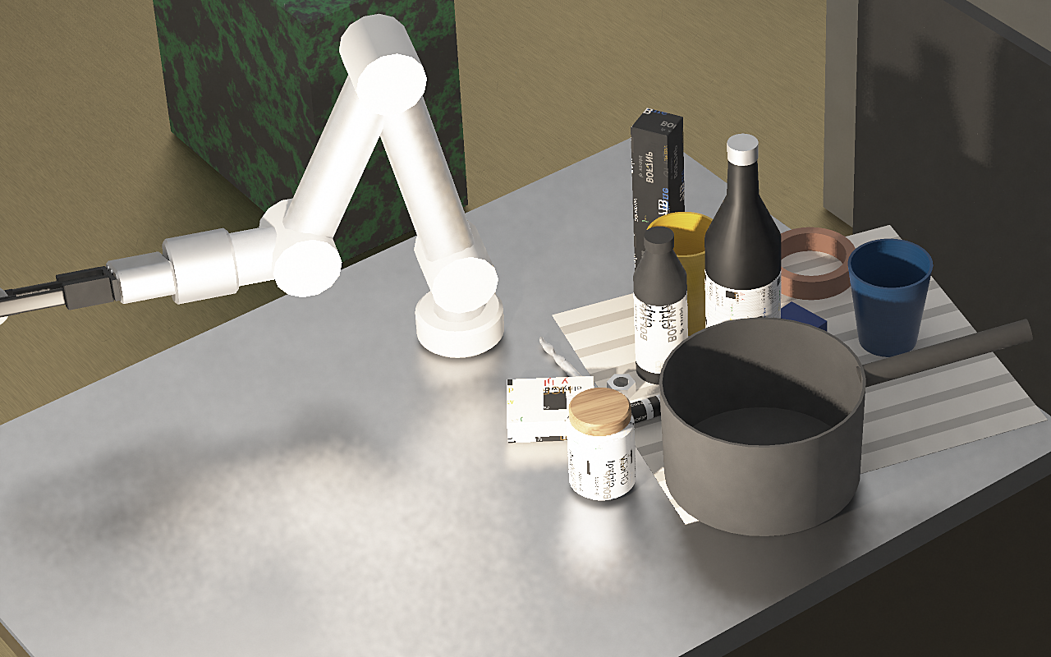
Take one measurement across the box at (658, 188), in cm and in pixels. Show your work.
Physical span ≈ 5.4 cm
Edges: (632, 189), (683, 188)
Span in pixels = √((683 − 632)² + (189 − 188)²) = 51 px
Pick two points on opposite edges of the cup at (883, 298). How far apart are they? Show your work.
Physical span ≈ 7.4 cm
Edges: (852, 298), (925, 298)
Span in pixels = 925 − 852 = 73 px
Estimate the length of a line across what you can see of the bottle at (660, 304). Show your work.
Physical span ≈ 5.3 cm
Edges: (634, 305), (687, 304)
Span in pixels = √((687 − 634)² + (305 − 304)²) = 53 px
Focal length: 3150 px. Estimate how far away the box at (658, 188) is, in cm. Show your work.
Distance from the camera = focal length × physical span / span in pixels = 3150 × 5.4 / 51 = 333.5 cm
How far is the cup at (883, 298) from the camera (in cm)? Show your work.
Distance from the camera = focal length × physical span / span in pixels = 3150 × 7.4 / 73 = 319.3 cm
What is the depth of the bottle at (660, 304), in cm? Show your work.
Distance from the camera = focal length × physical span / span in pixels = 3150 × 5.3 / 53 = 315.0 cm
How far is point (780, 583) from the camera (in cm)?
299.1
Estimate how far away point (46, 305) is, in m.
3.112
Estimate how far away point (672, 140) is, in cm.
326.2
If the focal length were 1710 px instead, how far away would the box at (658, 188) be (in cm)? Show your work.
Distance from the camera = focal length × physical span / span in pixels = 1710 × 5.4 / 51 = 181.1 cm
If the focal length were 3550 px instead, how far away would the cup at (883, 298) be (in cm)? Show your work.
Distance from the camera = focal length × physical span / span in pixels = 3550 × 7.4 / 73 = 359.9 cm
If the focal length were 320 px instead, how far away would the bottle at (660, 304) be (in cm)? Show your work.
Distance from the camera = focal length × physical span / span in pixels = 320 × 5.3 / 53 = 32.0 cm
